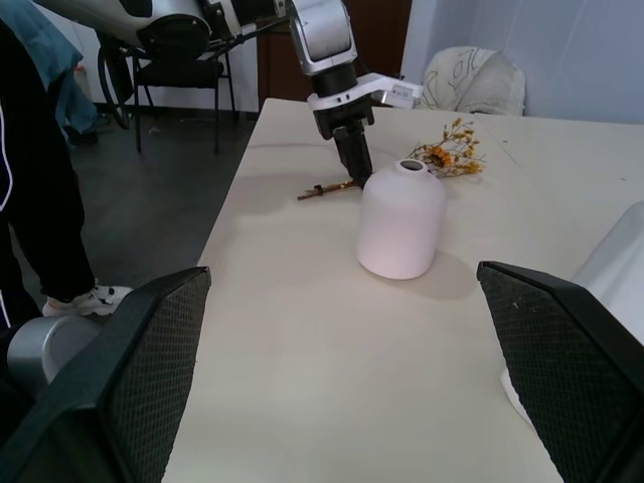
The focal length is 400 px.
### Tell me how far into the scene the tall vase near (x=403, y=226) sits, measured from the camera. A rough figure will do.
31 centimeters

### Based on this photo, what's the distance between the spot at (x=172, y=438) and the spot at (x=504, y=83)? A rough figure will do.
120 centimeters

### what's the gap in depth from the spot at (x=539, y=324) to the spot at (x=332, y=125)
A rough figure will do.
33 centimeters

### The spot at (x=589, y=264) is how far from the camera? A rough figure will do.
21 centimeters

### How far is the tall vase near (x=403, y=226) to the spot at (x=332, y=125)? A rough figure will do.
15 centimeters

### Relative to the camera, is the spot at (x=504, y=83) nearer than the spot at (x=312, y=291)? Return a boolean.
false

